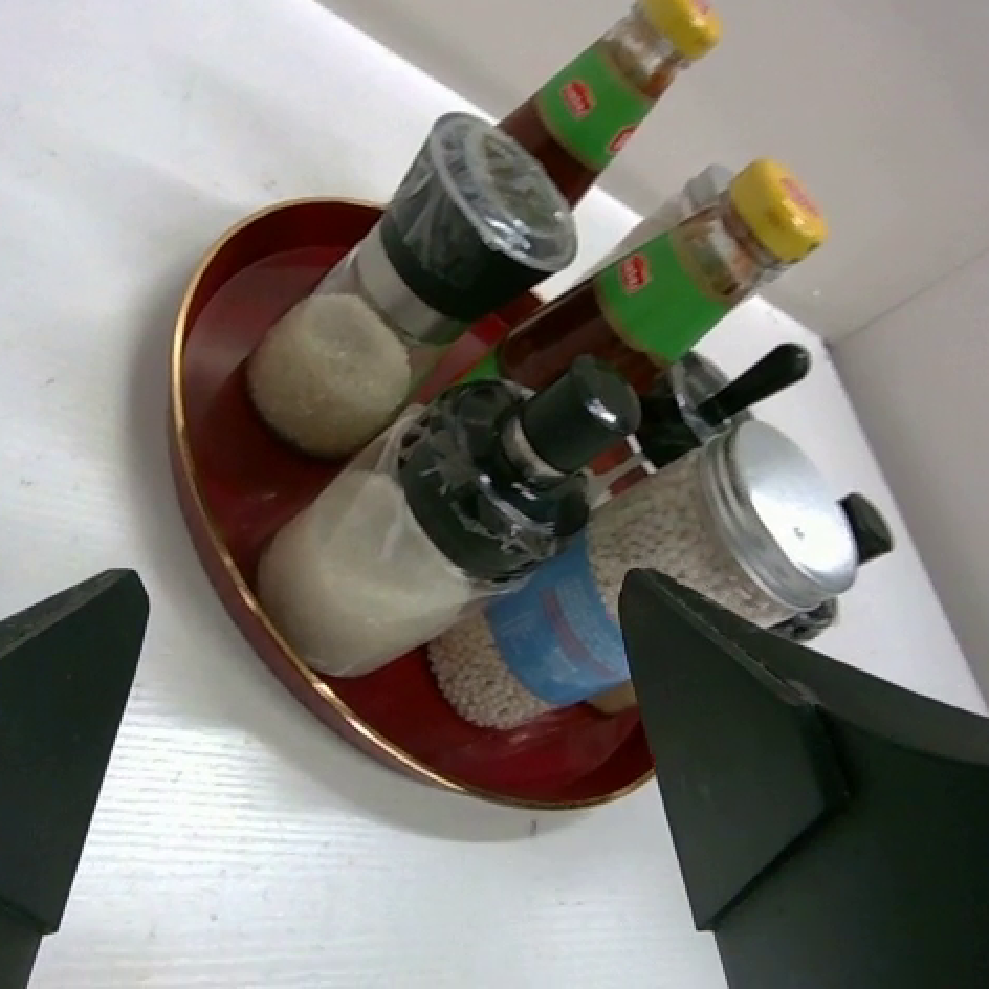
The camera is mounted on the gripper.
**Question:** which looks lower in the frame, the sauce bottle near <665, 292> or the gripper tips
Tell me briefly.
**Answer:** In the frame, the gripper tips appear lower than the sauce bottle near <665, 292>.

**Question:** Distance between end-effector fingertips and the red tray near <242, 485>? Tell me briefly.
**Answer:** approx 17.5 cm

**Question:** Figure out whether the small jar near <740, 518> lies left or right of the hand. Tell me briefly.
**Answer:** Right, that's it.

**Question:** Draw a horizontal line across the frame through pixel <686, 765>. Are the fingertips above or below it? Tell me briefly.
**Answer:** The fingertips appear above pixel <686, 765> in the frame.

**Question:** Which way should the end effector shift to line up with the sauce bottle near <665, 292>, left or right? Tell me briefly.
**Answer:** Should be right.

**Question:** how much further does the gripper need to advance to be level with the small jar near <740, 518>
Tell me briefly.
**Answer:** It's 5.7 cm.

